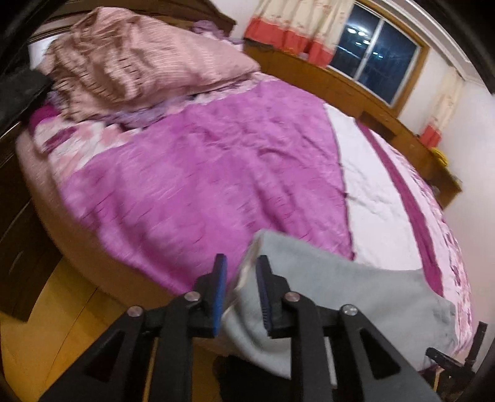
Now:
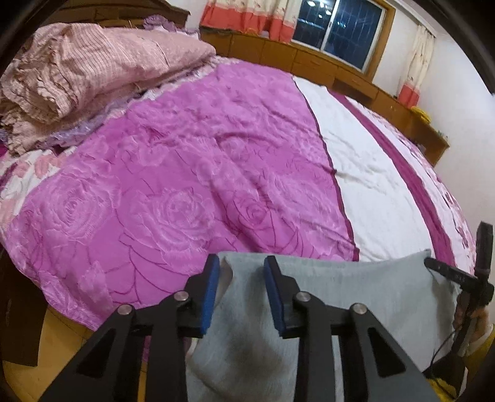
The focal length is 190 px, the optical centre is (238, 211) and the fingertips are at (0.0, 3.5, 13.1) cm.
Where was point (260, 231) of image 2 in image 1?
[288, 223]
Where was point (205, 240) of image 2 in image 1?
[249, 221]
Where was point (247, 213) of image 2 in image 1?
[280, 209]
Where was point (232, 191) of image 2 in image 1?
[271, 192]
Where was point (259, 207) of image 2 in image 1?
[289, 207]
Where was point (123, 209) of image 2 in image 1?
[189, 187]
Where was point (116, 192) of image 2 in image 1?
[183, 174]
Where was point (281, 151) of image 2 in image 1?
[307, 171]
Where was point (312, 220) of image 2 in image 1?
[324, 224]
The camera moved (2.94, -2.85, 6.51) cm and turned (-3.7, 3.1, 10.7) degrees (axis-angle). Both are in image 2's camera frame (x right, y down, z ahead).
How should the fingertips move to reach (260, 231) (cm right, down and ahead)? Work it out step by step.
In image 1: (288, 223)
Lens distortion: small
Without the rotation = (288, 223) rotated by (3.7, -3.1, -10.7) degrees = (277, 202)
Disparity in y = 202 - 231 = -29 px
Pixels from centre = 202 - 211 = -9 px
Depth = (focal length * move down - pixels from centre * move ahead) / disparity = (190 * (-2.85) - (-9) * 6.51) / (-29) = (-541.5 - (-58.59)) / (-29) = -482.91 / (-29) = 16.7 cm
Right of the camera = (x - centre x) * depth / focal length = (260 - 238) * 16.7 / 190 = 1.9 cm
Down from the camera = (y - centre y) * depth / focal length = (231 - 211) * 16.7 / 190 = 1.8 cm
From the fingertips = (right, down, depth) - fingertips = (1.9, 1.8, 16.7) - (0.0, 3.5, 13.1) = (1.9, -1.7, 3.6) cm
Between the fingers? no
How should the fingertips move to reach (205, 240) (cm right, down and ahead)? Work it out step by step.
In image 1: (249, 221)
Lens distortion: small
Without the rotation = (249, 221) rotated by (3.7, -3.1, -10.7) degrees = (239, 208)
Disparity in x = 239 - 205 = 34 px
Pixels from centre = 239 - 238 = 1 px
Depth = (focal length * move right - pixels from centre * move ahead) / disparity = (190 * 2.94 - 1 * 6.51) / 34 = (558.6 - 6.51) / 34 = 552.09 / 34 = 16.2 cm
Right of the camera ≈ -2.9 cm
Down from the camera ≈ 2.6 cm
From the fingertips = (right, down, depth) - fingertips = (-2.9, 2.6, 16.2) - (0.0, 3.5, 13.1) = (-2.9, -0.9, 3.1) cm
Between the fingers? no
